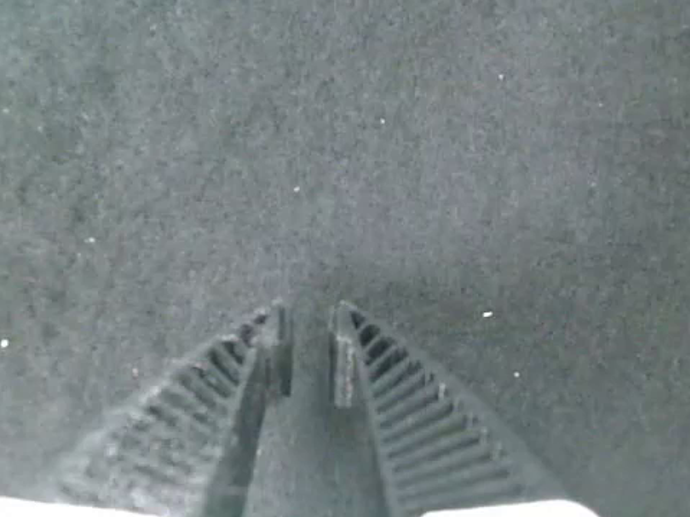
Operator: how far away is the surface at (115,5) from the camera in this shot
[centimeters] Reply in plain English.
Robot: From the lens, the surface at (115,5) is about 15.3 cm away.
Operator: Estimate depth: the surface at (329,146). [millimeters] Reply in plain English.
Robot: Along the camera's viewing axis, the surface at (329,146) is 152 mm out.
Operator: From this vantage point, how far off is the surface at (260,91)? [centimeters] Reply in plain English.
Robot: The depth of the surface at (260,91) is 15.2 cm.
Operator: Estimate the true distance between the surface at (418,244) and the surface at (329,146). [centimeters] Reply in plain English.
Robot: The Euclidean distance from the surface at (418,244) to the surface at (329,146) measures 3.1 cm.
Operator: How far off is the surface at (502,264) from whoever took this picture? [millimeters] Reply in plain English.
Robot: The surface at (502,264) sits 150 mm from the camera.
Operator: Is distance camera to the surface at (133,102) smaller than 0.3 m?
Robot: yep
